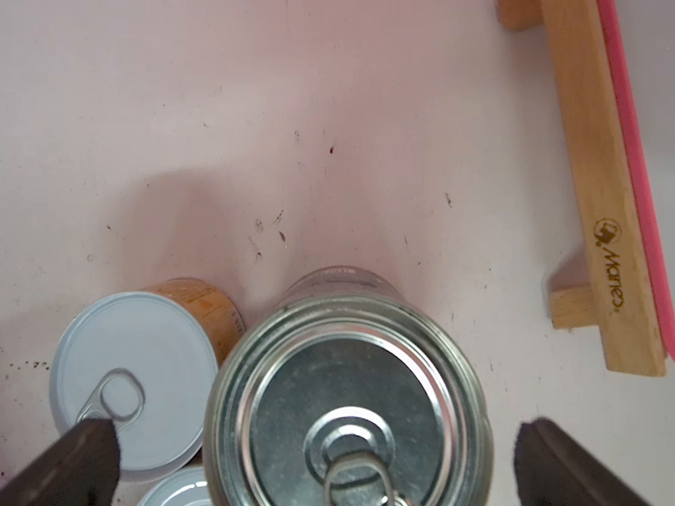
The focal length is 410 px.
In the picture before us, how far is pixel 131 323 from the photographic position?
7.18 inches

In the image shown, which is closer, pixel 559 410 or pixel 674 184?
pixel 674 184

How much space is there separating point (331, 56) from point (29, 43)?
0.188m

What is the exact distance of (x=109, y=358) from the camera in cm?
18.4

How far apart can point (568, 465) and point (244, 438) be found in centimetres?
8.8

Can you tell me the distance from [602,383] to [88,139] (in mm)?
323

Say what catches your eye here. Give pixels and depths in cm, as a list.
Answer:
- taller blue-labelled can (347, 436): 13.3 cm
- wooden stand (590, 160): 17.9 cm

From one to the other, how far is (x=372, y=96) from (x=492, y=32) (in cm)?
7.8

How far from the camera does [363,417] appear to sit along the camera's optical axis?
0.132 m

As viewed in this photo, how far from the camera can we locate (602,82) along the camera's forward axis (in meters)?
0.172

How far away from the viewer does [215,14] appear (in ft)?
0.776

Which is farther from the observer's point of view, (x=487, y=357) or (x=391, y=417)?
(x=487, y=357)

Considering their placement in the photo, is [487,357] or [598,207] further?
[487,357]

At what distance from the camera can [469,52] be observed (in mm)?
234

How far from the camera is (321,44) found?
0.236 metres

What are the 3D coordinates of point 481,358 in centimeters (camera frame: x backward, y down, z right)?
(-23.9, 5.3, 7.9)

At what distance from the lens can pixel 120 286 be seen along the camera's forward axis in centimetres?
24.2

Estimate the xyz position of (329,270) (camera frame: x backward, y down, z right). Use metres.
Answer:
(-0.231, 0.008, -0.005)
